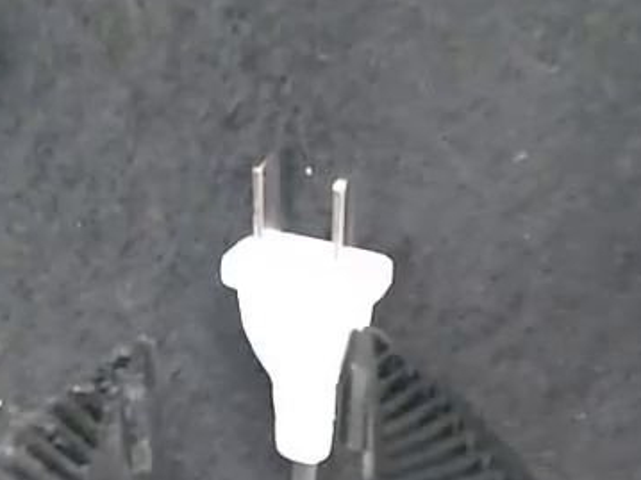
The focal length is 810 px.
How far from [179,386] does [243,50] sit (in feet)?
0.188

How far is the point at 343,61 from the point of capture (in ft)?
0.394

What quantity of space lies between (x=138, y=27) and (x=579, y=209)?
0.243 ft

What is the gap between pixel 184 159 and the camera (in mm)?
122

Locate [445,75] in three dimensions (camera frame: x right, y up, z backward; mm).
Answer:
(18, 24, -123)

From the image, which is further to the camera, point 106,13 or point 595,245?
point 595,245

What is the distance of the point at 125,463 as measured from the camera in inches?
4.32

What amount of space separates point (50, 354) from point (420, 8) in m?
0.079

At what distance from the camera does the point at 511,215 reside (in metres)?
0.133

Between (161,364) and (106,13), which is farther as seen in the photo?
(161,364)

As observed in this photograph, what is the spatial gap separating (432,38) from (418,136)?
14 millimetres

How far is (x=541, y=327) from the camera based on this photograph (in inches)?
5.57

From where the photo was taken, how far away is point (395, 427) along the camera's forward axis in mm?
105

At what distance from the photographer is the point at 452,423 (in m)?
0.106

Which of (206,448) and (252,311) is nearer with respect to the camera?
(252,311)

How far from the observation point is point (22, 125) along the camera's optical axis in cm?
11.7

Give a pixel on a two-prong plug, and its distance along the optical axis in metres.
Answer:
[302, 323], 0.113 metres

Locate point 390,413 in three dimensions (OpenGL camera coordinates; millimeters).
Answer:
(9, -23, -107)
